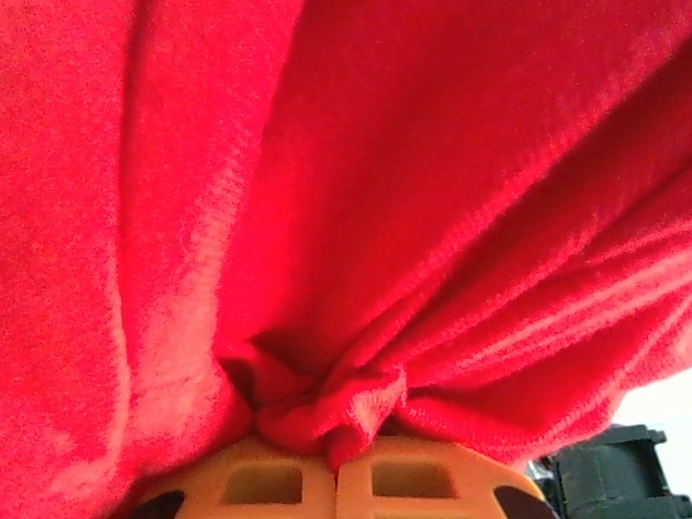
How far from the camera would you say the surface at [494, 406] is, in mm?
About 76 millimeters from the camera.

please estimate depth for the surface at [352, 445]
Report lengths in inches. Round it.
Somewhere near 3 inches.

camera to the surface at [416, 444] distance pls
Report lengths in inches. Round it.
Its depth is about 3 inches.

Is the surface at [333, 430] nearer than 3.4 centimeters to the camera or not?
Nope.

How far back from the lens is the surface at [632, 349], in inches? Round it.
Maybe 3 inches.

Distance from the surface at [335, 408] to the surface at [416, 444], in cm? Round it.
That's roughly 2 centimeters.

